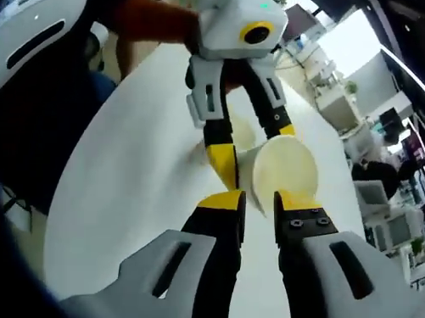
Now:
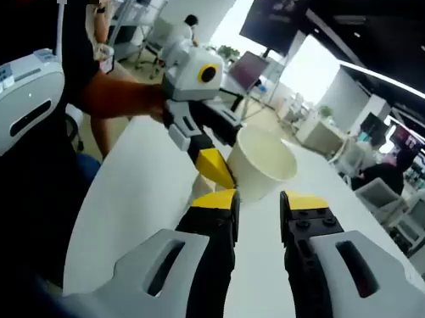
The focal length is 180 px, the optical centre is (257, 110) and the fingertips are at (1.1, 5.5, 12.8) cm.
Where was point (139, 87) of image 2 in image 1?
[177, 13]
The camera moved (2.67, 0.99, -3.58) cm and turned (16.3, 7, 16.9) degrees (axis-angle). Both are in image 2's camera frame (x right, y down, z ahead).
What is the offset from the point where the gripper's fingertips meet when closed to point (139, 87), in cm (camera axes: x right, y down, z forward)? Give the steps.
Match in image 1: (177, 13)
Lens distortion: too large to triangulate
Estimated depth ≈ 25.4 cm
Right of the camera ≈ -19.8 cm
Down from the camera ≈ -3.8 cm
Offset = (right, down, depth) - fingertips = (-19.8, -3.8, 25.4) - (1.1, 5.5, 12.8) = (-20.9, -9.3, 12.6) cm
Between the fingers? no
